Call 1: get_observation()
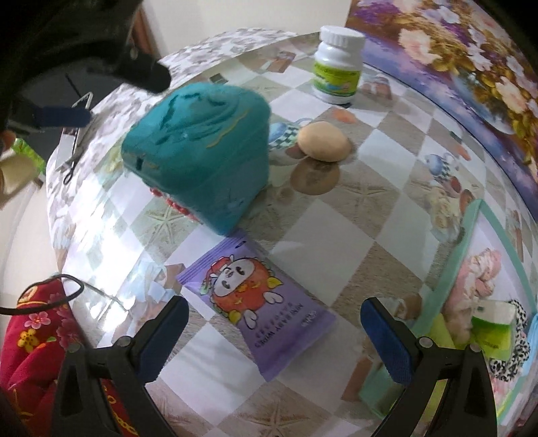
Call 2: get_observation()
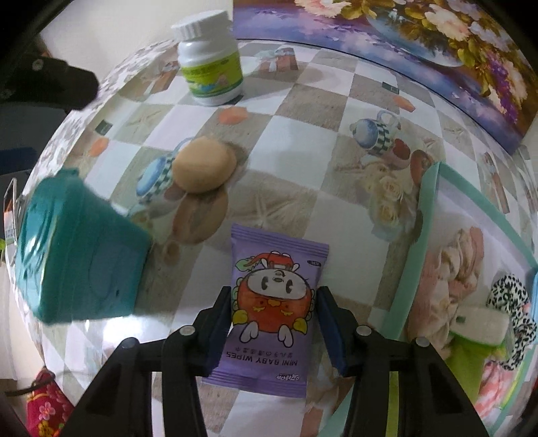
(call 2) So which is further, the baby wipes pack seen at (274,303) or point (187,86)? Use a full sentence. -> Of the baby wipes pack seen at (274,303) and point (187,86), the more remote from the camera is point (187,86).
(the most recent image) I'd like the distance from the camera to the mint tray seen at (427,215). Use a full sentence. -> The z-distance from the camera to the mint tray seen at (427,215) is 10.9 cm.
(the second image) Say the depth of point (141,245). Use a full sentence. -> Relative to the camera, point (141,245) sits at a depth of 12.7 cm.
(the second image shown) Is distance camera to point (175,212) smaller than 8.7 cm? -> no
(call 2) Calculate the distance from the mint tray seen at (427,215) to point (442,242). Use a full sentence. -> The real-world distance between the mint tray seen at (427,215) and point (442,242) is approximately 4.4 cm.
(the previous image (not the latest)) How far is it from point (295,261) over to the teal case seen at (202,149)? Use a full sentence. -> In the real scene, point (295,261) and the teal case seen at (202,149) are separated by 10.4 cm, point to point.
